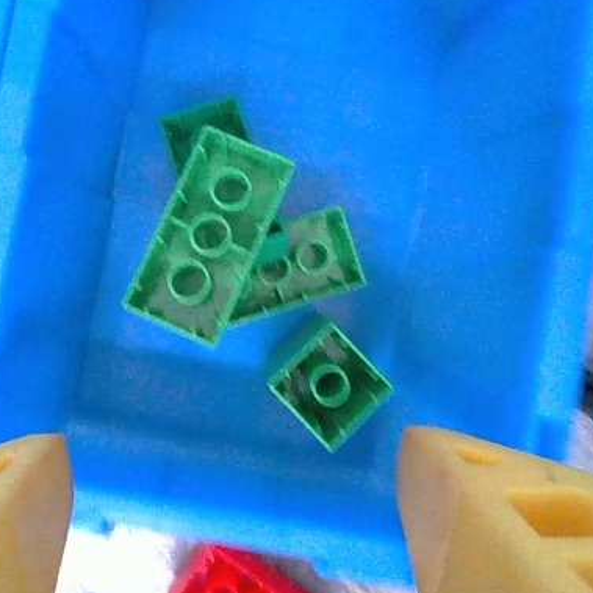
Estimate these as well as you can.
**Facing the camera, which way do I nudge the green lego at (318, 373) so it gets nearer the green brick at (186, 287), my left or right?**
right

**In a 1x2 grid whose cells are indexed by increasing x, which cell contains the bright blue three-part plastic bin at (409, 17), column 0 or column 1?**
column 1

**If the green lego at (318, 373) drifted to the left in the image, would it gain clearance from the green brick at (186, 287)?**
no

